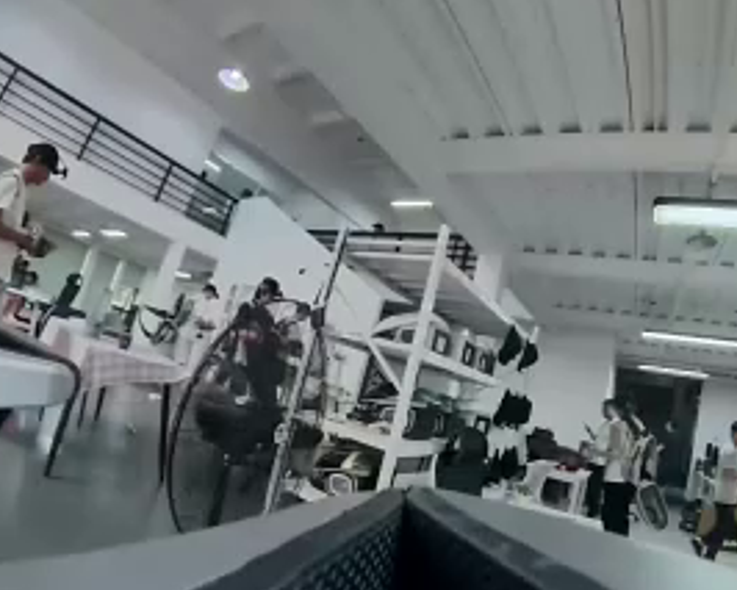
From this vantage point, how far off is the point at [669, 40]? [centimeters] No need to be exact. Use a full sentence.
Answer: In this image, the depth of the point at [669, 40] is roughly 140 cm.
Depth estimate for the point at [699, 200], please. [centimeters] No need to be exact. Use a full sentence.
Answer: The camera is separated from the point at [699, 200] by 192 cm.
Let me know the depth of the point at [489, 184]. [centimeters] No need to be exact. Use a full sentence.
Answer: The point at [489, 184] has a depth from the camera of 320 cm.
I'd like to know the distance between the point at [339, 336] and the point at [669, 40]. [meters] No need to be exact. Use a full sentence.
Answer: Measured in 3D, the distance from the point at [339, 336] to the point at [669, 40] is 2.12 m.
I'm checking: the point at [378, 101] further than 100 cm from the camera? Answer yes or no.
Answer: Yes.
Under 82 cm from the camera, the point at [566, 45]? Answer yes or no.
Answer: No.
